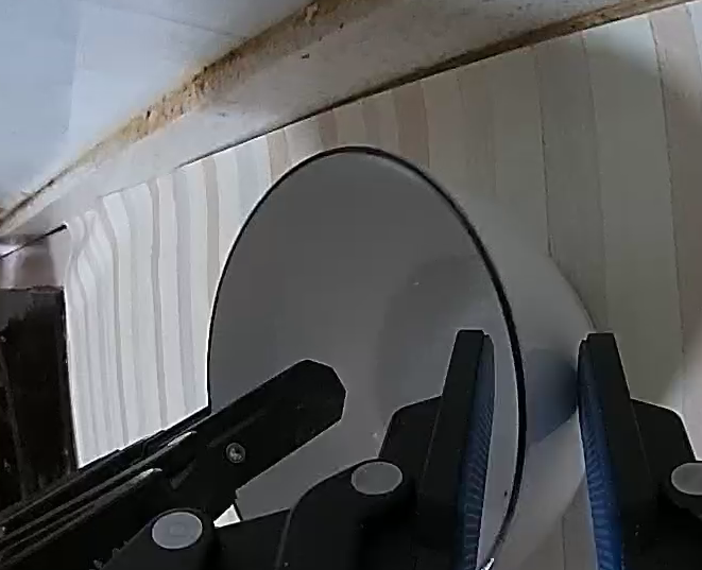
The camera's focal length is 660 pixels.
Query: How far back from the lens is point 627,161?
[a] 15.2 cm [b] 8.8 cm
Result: [a] 15.2 cm
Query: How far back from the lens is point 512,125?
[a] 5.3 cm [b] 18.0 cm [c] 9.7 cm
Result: [b] 18.0 cm
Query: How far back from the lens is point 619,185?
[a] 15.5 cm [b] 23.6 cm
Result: [a] 15.5 cm
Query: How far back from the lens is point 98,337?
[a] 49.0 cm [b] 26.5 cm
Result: [a] 49.0 cm
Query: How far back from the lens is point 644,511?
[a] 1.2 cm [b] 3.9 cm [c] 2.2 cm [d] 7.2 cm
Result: [d] 7.2 cm
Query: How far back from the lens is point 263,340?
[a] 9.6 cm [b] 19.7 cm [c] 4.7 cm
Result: [b] 19.7 cm
